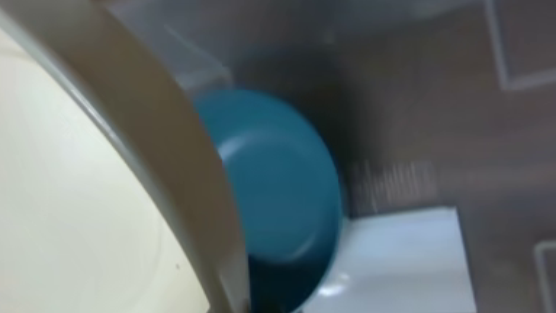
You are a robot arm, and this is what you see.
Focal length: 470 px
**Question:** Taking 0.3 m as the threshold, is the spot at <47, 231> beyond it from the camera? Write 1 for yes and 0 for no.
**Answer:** 0

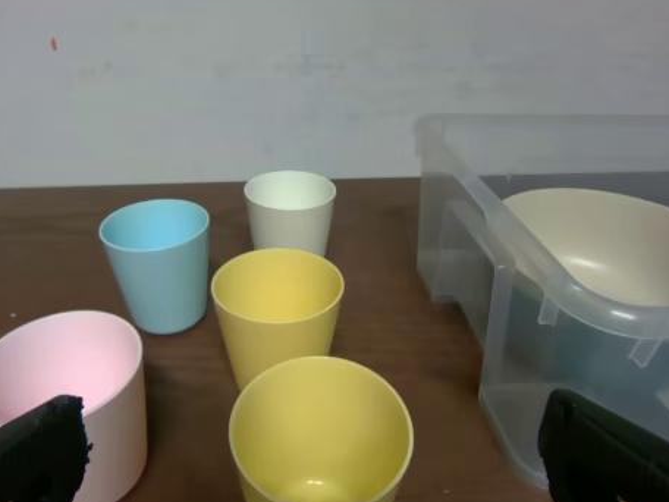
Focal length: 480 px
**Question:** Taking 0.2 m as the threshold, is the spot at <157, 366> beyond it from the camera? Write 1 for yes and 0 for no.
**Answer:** 1

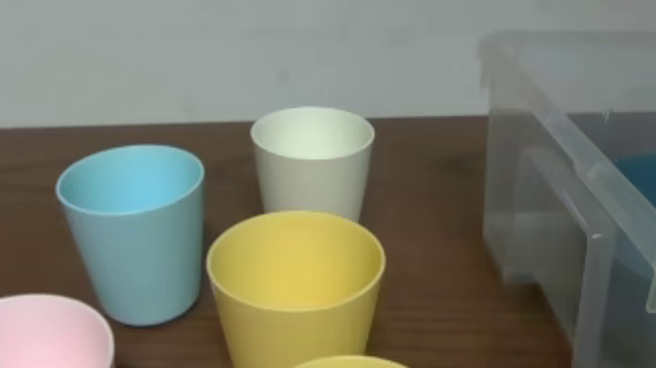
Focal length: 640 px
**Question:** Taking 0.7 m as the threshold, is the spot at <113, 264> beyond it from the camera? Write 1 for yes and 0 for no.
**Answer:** 0

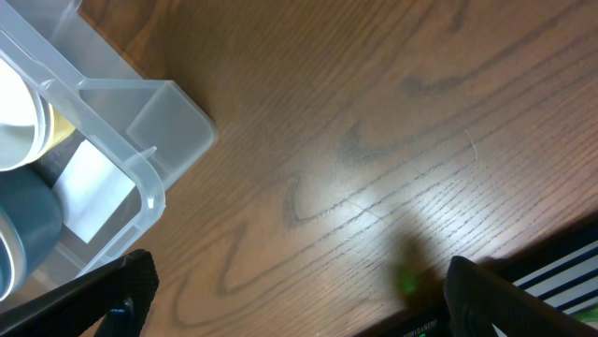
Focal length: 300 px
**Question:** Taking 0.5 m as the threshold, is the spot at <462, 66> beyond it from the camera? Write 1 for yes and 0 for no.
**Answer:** 0

